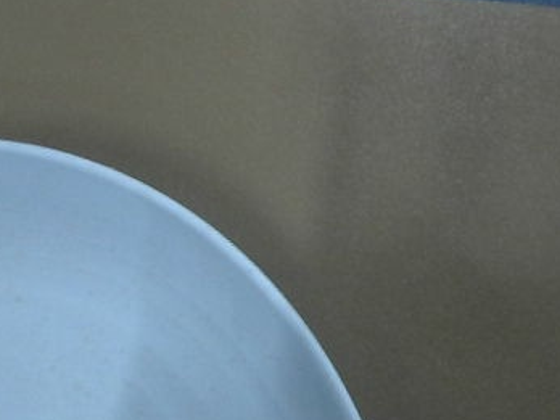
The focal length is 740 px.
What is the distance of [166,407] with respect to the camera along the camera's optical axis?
0.18 meters

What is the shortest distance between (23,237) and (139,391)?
4.8cm

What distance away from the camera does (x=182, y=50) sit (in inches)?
8.32

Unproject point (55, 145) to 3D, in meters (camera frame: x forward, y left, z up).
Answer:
(0.209, 0.061, 0.018)

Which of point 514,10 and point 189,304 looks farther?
point 514,10

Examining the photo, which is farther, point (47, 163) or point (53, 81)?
point (53, 81)

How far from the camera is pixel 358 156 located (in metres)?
0.20

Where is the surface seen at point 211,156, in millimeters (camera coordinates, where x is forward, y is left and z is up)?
(202, 18, 14)

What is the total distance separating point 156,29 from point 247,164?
5.0 centimetres

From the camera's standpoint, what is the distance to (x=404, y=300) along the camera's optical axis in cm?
18.5

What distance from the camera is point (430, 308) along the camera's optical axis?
184 mm

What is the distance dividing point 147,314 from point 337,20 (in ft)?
0.31

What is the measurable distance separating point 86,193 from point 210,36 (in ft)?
0.19

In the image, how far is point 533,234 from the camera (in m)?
0.18

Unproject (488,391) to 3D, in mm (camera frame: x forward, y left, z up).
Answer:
(177, -50, -43)

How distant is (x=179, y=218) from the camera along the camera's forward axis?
17.4cm

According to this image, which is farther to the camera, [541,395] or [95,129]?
[95,129]

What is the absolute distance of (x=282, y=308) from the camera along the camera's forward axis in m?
0.17

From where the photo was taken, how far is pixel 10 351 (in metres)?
0.19

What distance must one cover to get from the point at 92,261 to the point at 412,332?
0.08 meters

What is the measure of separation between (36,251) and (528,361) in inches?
4.84
